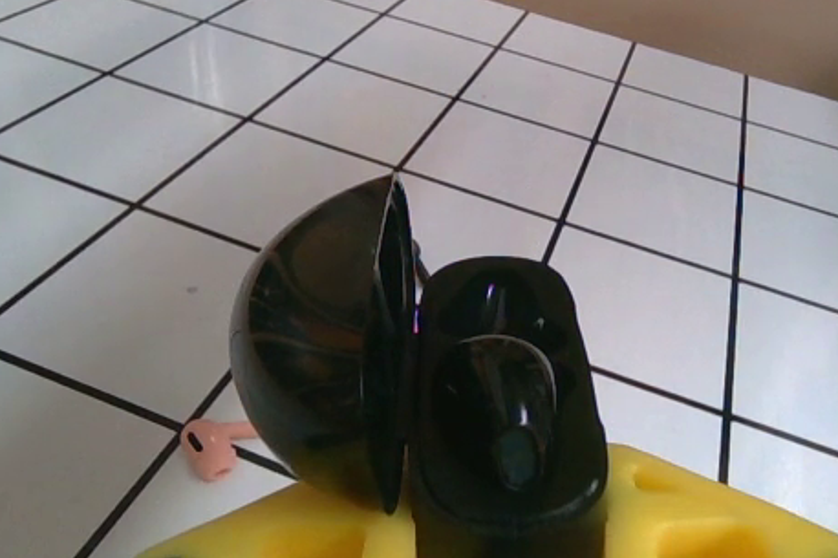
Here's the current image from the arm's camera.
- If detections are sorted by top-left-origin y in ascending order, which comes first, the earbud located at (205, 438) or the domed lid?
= the domed lid
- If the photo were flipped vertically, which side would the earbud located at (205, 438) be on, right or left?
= left
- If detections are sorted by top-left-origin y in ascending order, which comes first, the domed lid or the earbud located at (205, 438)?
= the domed lid
